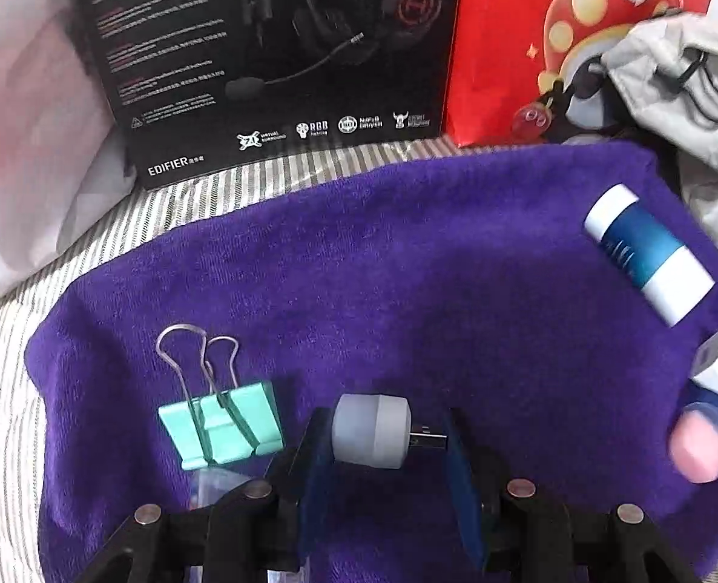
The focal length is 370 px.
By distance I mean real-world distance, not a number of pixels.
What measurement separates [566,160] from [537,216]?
3.9cm

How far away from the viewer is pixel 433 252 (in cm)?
17.2

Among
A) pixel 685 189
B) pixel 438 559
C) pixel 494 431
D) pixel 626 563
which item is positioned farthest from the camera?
pixel 685 189

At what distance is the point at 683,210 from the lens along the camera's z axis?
0.513 feet

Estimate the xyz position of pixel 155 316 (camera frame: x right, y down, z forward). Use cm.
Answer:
(-8.8, 0.9, 14.3)

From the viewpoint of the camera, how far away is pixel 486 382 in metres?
0.14

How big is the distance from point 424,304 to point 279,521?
4.35 inches

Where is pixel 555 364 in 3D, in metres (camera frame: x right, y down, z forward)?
(0.082, 0.030, 0.138)

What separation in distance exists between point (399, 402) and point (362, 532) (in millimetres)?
48

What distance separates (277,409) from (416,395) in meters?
0.05

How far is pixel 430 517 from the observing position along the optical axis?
0.352 ft

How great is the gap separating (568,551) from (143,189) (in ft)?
0.95

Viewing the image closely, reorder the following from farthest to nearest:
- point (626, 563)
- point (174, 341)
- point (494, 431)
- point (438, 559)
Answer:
point (174, 341) → point (494, 431) → point (438, 559) → point (626, 563)

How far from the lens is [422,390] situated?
135 millimetres

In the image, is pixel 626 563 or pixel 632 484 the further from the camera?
pixel 632 484

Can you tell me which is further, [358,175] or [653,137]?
[653,137]

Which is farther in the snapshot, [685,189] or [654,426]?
[685,189]

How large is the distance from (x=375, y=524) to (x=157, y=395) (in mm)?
100

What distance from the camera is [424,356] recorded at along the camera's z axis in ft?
0.47

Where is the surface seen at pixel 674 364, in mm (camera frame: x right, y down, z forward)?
(156, 33, 132)

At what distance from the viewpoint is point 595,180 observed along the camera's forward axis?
18.5cm

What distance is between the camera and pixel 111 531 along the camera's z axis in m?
0.08

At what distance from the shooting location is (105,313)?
0.439 ft
